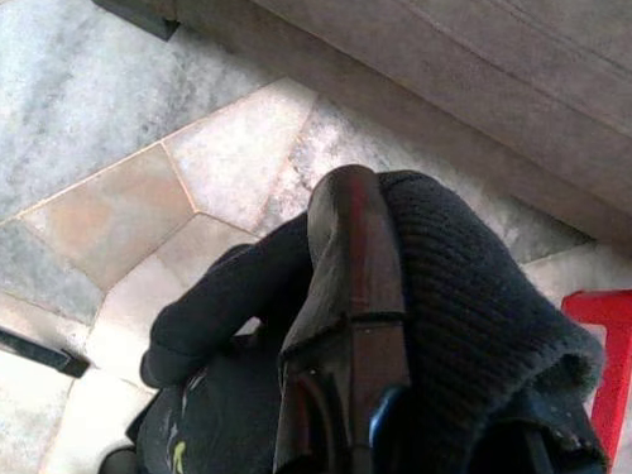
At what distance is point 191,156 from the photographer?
2.348 ft

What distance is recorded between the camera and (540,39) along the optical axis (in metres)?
0.398

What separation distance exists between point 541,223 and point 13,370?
75.1 cm

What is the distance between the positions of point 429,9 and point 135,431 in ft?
1.838

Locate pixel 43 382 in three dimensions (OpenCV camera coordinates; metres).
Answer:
(-0.327, 0.175, 0.621)

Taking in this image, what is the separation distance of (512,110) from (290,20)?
0.227 m

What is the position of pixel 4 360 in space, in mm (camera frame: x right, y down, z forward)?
(-372, 148, 620)

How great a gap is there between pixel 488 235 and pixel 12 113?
2.515ft

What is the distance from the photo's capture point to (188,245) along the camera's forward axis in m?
0.685

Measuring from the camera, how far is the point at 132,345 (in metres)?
0.645

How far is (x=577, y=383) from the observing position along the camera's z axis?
7.1cm

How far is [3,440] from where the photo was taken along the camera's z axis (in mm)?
601

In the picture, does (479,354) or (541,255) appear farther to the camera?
(541,255)

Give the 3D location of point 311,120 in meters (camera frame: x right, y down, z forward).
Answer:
(-0.005, -0.169, 0.756)

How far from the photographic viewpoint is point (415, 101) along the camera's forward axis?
551 mm

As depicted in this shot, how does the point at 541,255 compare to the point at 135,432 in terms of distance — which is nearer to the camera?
the point at 135,432

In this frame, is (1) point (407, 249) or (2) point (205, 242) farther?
(2) point (205, 242)

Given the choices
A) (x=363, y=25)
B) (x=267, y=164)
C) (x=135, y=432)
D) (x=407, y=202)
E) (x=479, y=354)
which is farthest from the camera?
(x=267, y=164)

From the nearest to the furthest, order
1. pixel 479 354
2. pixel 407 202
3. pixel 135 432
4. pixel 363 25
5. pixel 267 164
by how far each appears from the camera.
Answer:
1. pixel 479 354
2. pixel 407 202
3. pixel 363 25
4. pixel 135 432
5. pixel 267 164

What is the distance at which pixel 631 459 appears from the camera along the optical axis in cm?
72.8

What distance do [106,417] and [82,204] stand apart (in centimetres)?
27.2

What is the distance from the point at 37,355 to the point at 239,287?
1.703 ft

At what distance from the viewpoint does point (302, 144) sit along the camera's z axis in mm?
745
